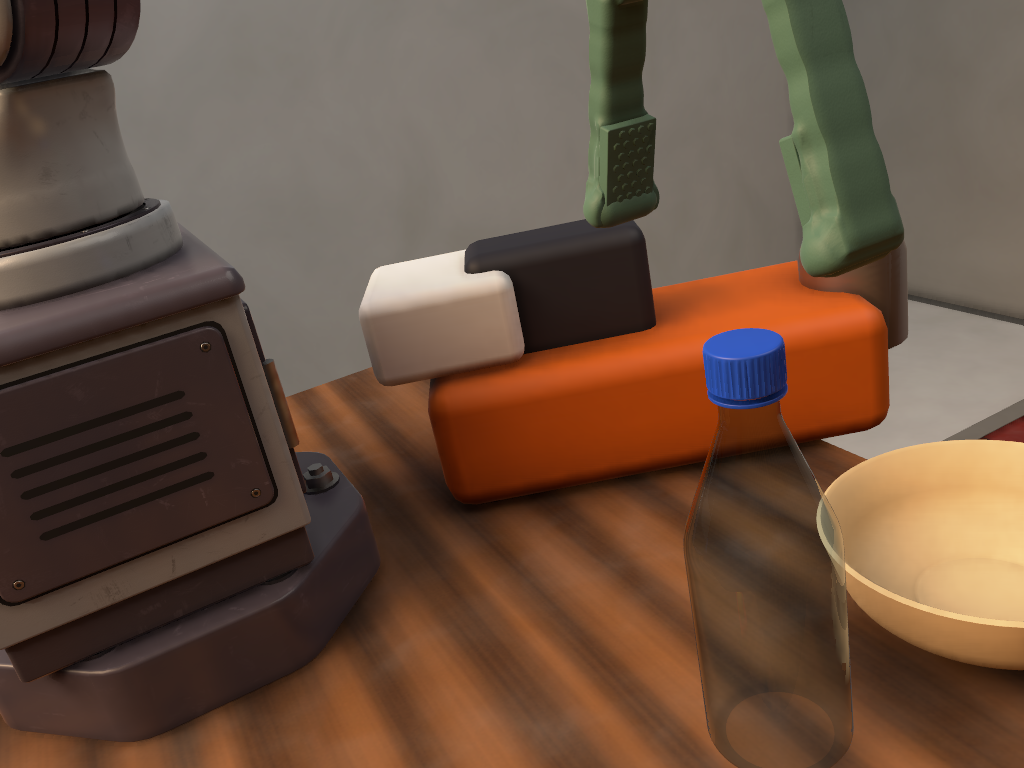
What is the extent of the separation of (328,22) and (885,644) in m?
2.265

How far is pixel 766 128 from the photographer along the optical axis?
10.030 ft

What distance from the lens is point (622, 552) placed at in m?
0.525

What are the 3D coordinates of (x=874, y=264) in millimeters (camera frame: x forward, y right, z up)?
(579, 234, 77)

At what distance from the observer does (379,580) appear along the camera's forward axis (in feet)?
1.791

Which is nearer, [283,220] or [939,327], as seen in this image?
[283,220]

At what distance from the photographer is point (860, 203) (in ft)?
0.789

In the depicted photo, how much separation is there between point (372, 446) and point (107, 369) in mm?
331

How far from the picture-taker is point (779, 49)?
0.782 ft

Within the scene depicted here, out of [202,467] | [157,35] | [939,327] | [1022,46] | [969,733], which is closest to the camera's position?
[969,733]

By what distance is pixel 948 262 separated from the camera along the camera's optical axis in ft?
9.021

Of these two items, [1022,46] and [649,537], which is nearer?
[649,537]

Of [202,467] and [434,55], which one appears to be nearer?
[202,467]

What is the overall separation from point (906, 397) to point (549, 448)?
1.964 m

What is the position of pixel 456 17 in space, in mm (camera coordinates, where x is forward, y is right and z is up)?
(2465, -152, 1007)

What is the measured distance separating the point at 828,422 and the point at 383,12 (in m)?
2.126

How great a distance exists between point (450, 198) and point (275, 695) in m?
2.245

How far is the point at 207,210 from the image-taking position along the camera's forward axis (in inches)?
90.68

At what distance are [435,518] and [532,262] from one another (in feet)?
0.596

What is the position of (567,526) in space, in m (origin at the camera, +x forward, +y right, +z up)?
(0.561, 0.035, -0.089)

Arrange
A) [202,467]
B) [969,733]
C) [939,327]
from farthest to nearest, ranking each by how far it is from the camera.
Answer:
[939,327] > [202,467] > [969,733]

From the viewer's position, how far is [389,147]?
2477 millimetres

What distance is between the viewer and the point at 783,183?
3157mm
